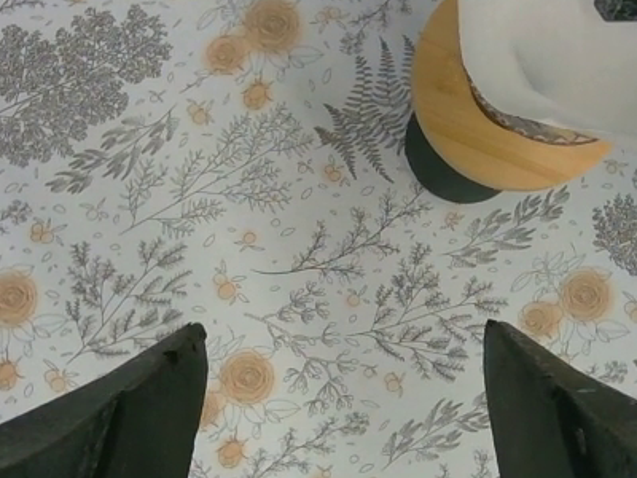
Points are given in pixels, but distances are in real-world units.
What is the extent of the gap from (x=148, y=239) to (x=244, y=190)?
0.259 feet

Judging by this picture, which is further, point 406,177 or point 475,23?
point 406,177

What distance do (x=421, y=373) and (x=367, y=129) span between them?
0.613 feet

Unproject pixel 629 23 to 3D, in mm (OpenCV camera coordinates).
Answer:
(120, -83, 236)

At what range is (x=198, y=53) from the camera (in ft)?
1.567

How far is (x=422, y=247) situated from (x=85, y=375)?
0.264 metres

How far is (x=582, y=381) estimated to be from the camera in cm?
10.3

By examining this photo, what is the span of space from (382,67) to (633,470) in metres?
0.437

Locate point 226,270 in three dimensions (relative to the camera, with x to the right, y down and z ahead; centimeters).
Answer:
(-6.7, 2.3, 46.4)

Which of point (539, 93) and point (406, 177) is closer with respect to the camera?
point (539, 93)

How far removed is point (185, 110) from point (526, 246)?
276 millimetres

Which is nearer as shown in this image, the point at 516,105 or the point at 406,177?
the point at 516,105

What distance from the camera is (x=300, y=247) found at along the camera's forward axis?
466 millimetres

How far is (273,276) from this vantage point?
464 mm

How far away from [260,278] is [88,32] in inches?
8.85

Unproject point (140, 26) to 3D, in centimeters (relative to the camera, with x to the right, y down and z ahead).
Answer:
(-13.3, -15.9, 47.9)

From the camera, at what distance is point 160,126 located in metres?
0.473

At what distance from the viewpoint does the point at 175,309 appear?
0.462m

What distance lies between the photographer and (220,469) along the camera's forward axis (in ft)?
1.482

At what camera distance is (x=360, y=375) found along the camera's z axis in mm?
458

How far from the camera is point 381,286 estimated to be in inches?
18.24
